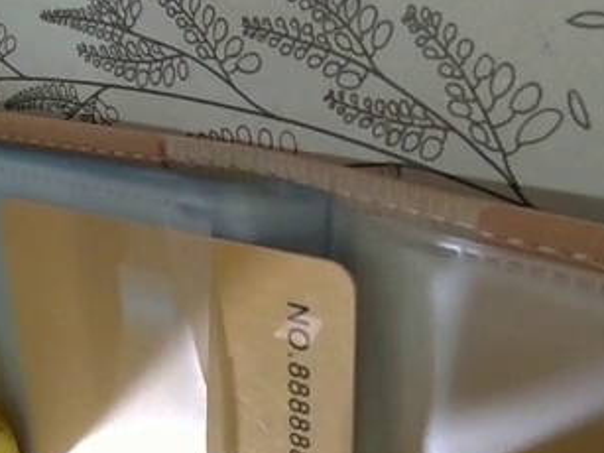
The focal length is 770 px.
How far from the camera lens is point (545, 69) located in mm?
75

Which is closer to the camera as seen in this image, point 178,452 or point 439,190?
point 439,190

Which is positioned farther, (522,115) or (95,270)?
(95,270)

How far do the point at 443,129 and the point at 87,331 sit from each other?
0.058 m

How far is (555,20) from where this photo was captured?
7.3cm

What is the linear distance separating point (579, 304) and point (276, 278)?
33mm

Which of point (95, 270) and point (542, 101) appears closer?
point (542, 101)

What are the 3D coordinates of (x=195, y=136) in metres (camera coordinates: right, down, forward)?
(-0.013, -0.011, 0.097)

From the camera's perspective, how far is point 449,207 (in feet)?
0.261

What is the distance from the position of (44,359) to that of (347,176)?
58 mm

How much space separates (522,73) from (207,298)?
0.044 metres

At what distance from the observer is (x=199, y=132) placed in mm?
98

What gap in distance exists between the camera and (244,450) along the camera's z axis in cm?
9.8

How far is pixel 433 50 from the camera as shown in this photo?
80 millimetres

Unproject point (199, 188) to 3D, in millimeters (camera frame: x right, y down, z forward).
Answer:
(-12, -4, 92)

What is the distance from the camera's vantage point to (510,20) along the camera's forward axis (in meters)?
0.075

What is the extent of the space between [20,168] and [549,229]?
70mm

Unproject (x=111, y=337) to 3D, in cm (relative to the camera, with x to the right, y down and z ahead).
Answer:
(-2.7, 1.6, 10.6)

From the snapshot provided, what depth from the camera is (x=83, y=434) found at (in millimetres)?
115

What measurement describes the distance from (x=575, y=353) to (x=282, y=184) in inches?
1.44

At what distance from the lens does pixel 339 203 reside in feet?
0.284
